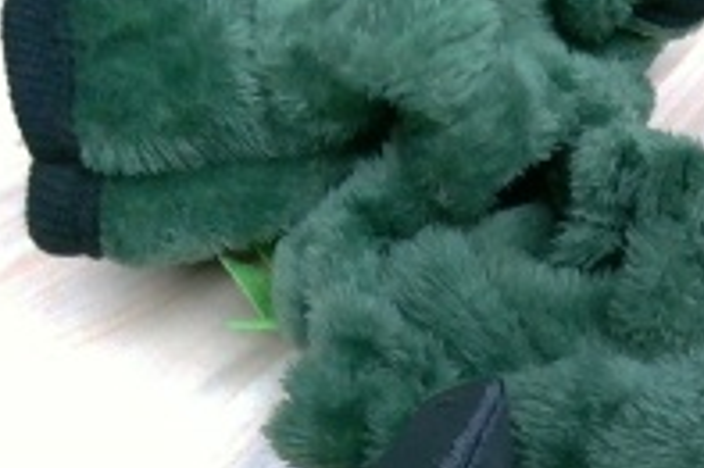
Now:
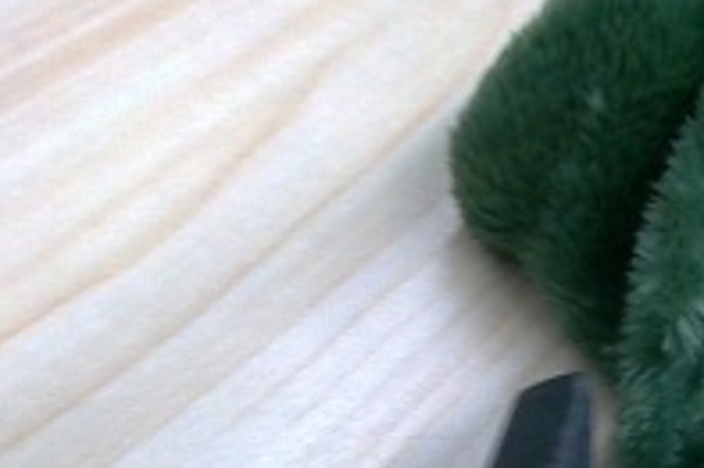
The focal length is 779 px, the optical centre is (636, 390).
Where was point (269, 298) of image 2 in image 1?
hidden
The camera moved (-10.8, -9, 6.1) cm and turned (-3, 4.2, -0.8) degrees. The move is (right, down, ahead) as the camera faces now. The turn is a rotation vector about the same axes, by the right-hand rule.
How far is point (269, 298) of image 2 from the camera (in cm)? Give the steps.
Same point in image 1: hidden, so can't triangulate
Estimated depth: about 12.3 cm
